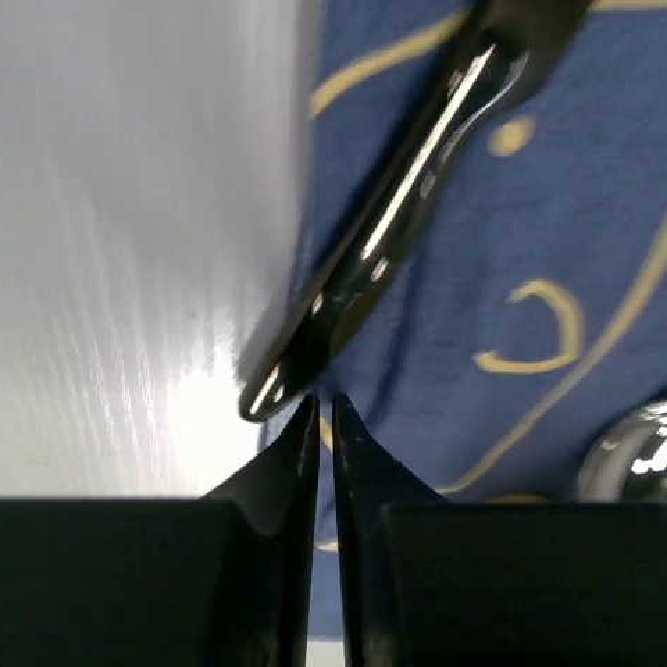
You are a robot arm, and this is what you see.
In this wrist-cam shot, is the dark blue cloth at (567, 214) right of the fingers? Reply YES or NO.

YES

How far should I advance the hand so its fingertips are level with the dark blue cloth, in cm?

1.5 centimeters

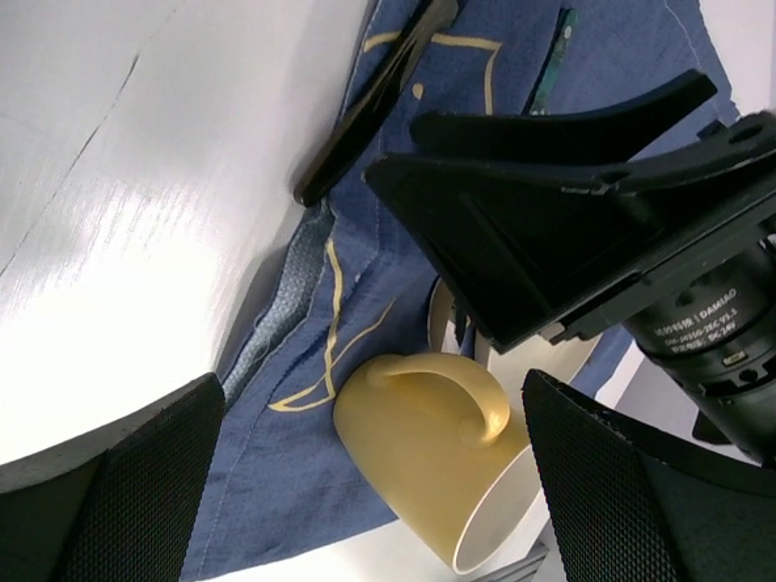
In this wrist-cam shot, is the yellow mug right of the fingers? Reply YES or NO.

YES

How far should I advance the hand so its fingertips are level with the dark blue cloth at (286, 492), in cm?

2.5 centimeters

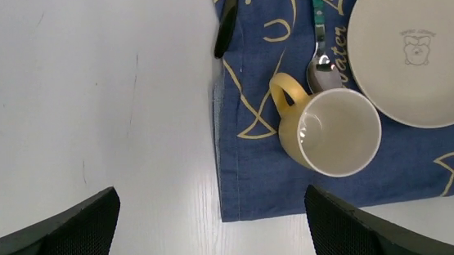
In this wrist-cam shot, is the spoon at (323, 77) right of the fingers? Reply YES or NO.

YES

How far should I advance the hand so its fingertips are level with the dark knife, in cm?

27.1 centimeters

